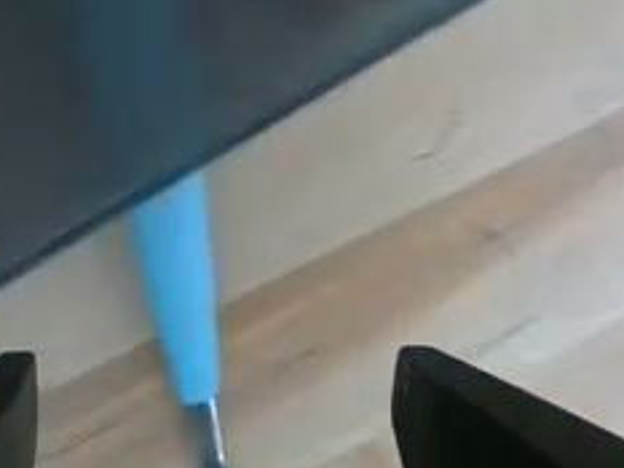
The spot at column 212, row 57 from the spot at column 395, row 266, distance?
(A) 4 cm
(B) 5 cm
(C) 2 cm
(B) 5 cm
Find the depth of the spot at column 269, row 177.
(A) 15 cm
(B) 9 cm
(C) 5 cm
(A) 15 cm
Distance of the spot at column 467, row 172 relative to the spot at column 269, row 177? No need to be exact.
4 cm
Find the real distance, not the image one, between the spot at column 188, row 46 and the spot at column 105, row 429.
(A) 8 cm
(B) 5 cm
(A) 8 cm
